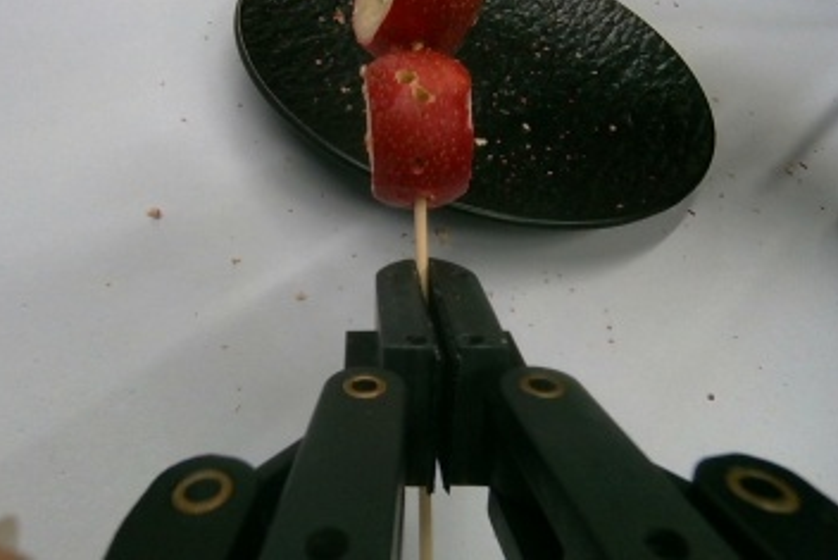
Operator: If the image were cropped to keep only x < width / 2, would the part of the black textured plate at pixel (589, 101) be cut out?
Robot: yes
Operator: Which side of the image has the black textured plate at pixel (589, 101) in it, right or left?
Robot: right
